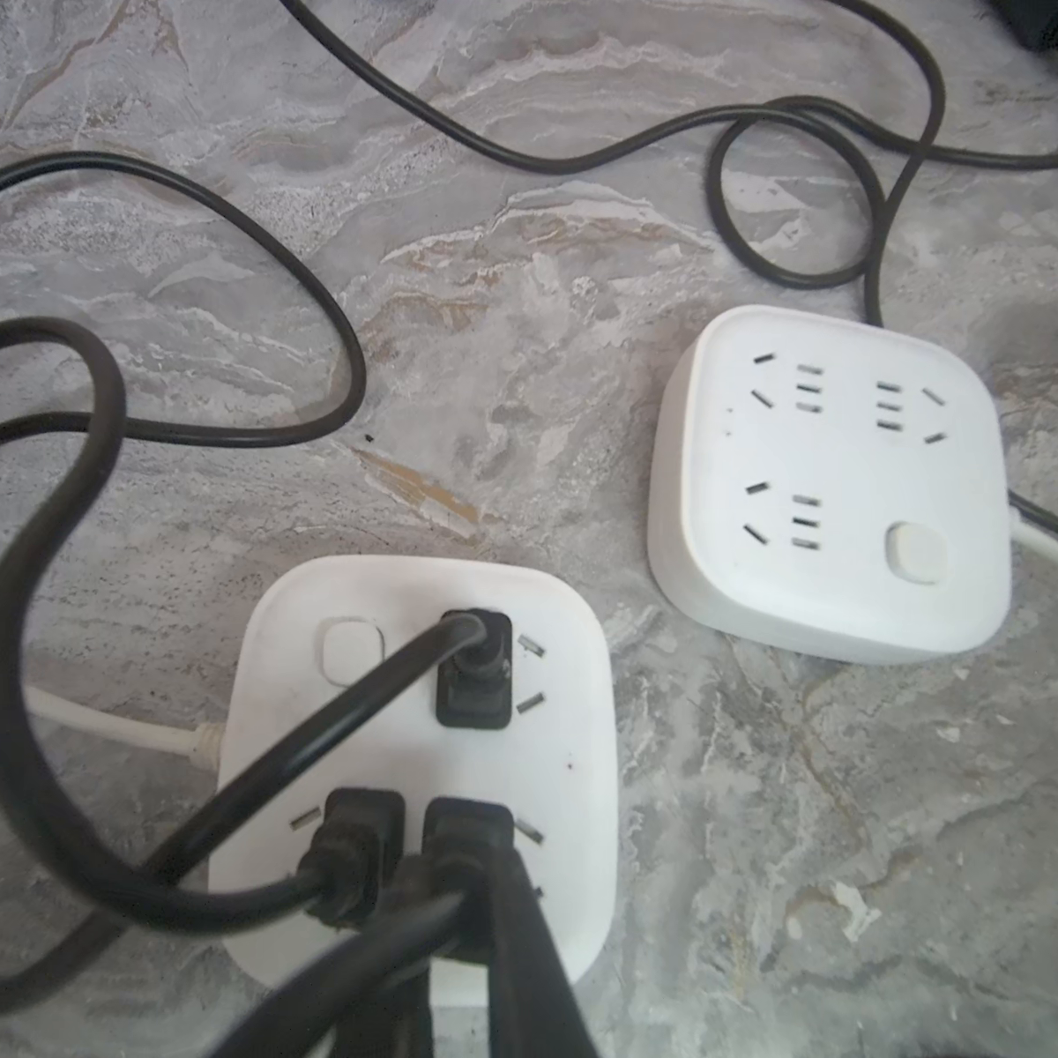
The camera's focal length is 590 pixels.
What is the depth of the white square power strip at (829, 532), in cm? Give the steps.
True size ≈ 9.7 cm
Edge pixels: (810, 653), (864, 325)
Apparent size = √((864 − 810)² + (653 − 325)²) = 332 px
Depth = focal length × true size ÷ apparent size = 590 × 9.7 ÷ 332 = 17.2 cm
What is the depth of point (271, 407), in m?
0.20
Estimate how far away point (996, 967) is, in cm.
16.3
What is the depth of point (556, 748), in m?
0.14
